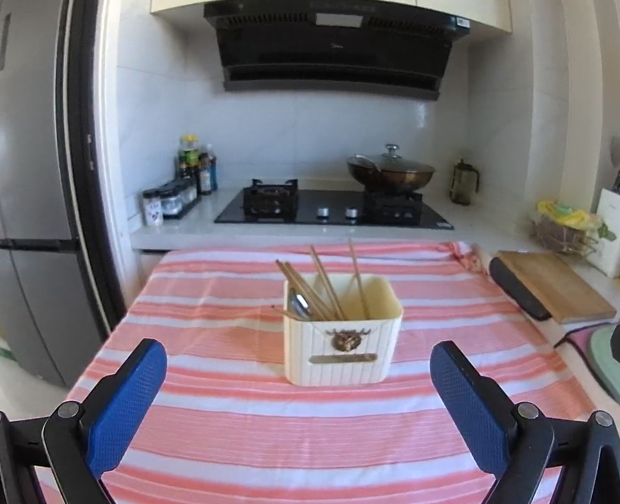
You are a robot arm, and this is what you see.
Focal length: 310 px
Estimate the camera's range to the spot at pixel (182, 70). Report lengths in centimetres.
109.2 centimetres.
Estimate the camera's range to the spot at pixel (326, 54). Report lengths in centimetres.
100.7 centimetres.
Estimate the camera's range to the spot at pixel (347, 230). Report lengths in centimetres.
88.6 centimetres.
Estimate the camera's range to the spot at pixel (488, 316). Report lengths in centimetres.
58.8 centimetres.
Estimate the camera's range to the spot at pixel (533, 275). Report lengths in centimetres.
60.4 centimetres.
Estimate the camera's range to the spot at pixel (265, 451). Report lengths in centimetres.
33.1 centimetres.
